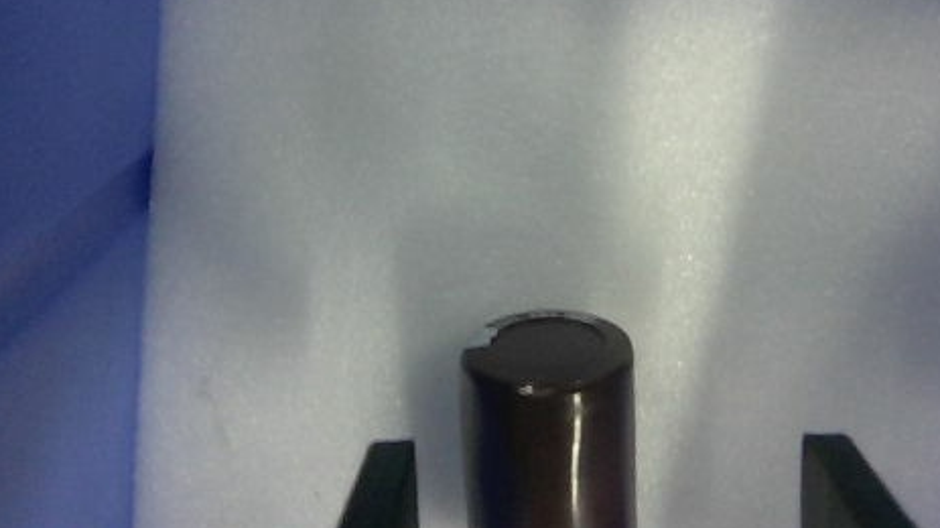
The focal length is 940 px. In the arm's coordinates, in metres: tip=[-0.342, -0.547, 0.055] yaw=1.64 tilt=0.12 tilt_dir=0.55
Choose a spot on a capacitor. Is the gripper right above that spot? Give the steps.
Capacitor: at (547, 399)
Going straight down, the gripper lands at: (606, 473)
Offset right in the picture ≈ -0.010 m
Offset up in the picture ≈ 0.016 m
Picture right, in the arm's axes = (cos(yaw), sin(yaw)) = (cos(1.64), sin(1.64)) = (-0.069, 0.998)
Picture up, in the arm's axes = (-sin(yaw), cos(yaw)) = (-0.998, -0.069)
Move = offset right × picture right + offset up × picture up = -0.010 × (-0.069, 0.998) + 0.016 × (-0.998, -0.069) = (-0.015, -0.011) m
New position = tip + move = (-0.342, -0.547) + (-0.015, -0.011) = (-0.357, -0.558) m
Distance to move = √((-0.015)² + (-0.011)²) = 0.019 m
Lined up (within 0.02 m)? 0.019 < 0.02, so yes
